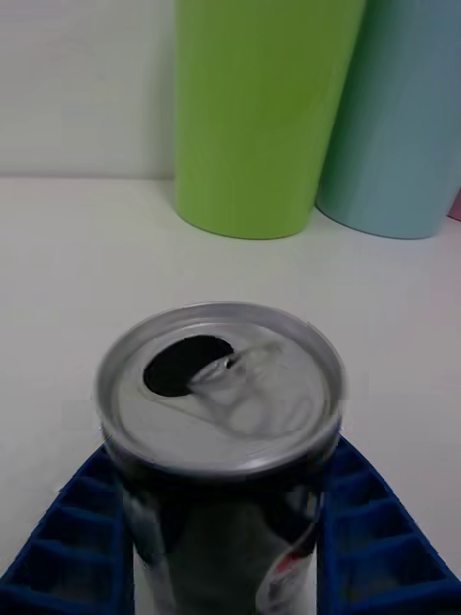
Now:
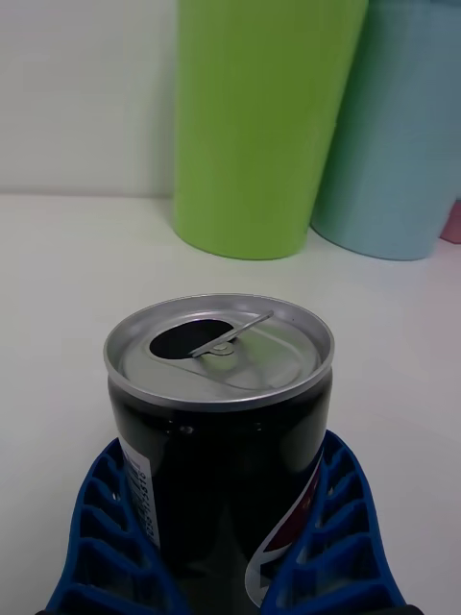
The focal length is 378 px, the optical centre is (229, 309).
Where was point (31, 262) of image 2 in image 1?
[29, 244]
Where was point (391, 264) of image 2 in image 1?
[397, 243]
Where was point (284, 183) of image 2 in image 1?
[288, 159]
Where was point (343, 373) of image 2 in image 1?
[349, 352]
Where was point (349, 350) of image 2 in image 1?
[355, 329]
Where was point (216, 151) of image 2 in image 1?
[217, 126]
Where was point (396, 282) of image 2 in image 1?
[402, 262]
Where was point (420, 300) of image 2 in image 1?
[427, 279]
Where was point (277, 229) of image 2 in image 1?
[280, 207]
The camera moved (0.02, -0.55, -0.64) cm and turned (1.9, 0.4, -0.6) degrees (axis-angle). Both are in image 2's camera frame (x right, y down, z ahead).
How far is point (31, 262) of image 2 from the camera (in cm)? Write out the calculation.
Same point in image 1: (29, 244)
Lens distortion: small
With the camera's turn undone = (29, 244) rotated by (-1.9, -0.4, 0.6) degrees = (27, 255)
Parallax in y = 255 - 262 = -7 px, too small to triangulate
Depth ≈ 33.1 cm
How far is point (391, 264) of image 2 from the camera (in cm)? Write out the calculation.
Same point in image 1: (397, 243)
Lens distortion: small
With the camera's turn undone = (397, 243) rotated by (-1.9, -0.4, 0.6) degrees = (394, 258)
Parallax in y = 258 - 264 = -6 px, too small to triangulate
Depth ≈ 40.8 cm
